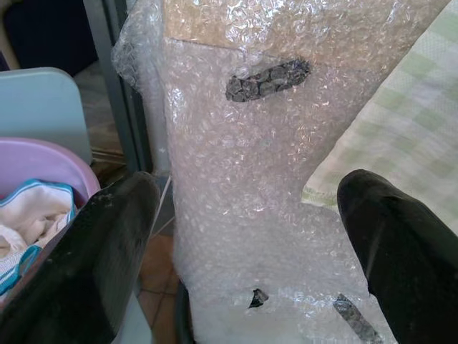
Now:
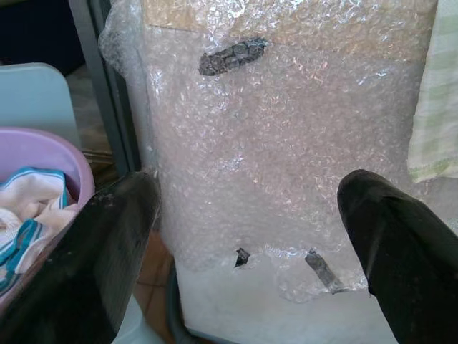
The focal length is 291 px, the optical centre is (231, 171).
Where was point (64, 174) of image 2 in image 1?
[72, 188]
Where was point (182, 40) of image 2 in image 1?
[207, 58]
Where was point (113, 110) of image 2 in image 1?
[125, 112]
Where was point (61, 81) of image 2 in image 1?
[72, 88]
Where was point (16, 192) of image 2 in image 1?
[21, 207]
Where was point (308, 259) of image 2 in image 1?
[337, 306]
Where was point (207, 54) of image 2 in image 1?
[238, 78]
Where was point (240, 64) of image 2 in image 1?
[276, 91]
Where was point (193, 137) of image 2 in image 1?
[214, 169]
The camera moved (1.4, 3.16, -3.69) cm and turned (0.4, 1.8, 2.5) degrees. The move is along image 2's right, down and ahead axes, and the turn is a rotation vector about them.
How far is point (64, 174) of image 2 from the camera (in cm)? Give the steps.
In image 1: (72, 188)
Lens distortion: small
With the camera's turn undone = (72, 188) rotated by (-0.4, -1.8, -2.5) degrees = (61, 198)
Parallax in y = 198 - 174 = 24 px
Pixels from centre = 198 - 171 = 27 px
Depth = (focal length * move down - pixels from centre * move ahead) / parallax = (291 * 3.16 - 27 * (-3.69)) / 24 = (919.56 - (-99.63)) / 24 = 1019.19 / 24 = 42.5 cm
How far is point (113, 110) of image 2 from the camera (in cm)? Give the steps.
In image 1: (125, 112)
Lens distortion: small
With the camera's turn undone = (125, 112) rotated by (-0.4, -1.8, -2.5) degrees = (112, 118)
Parallax in y = 118 - 110 = 8 px, too small to triangulate
Estimated depth: about 86.5 cm
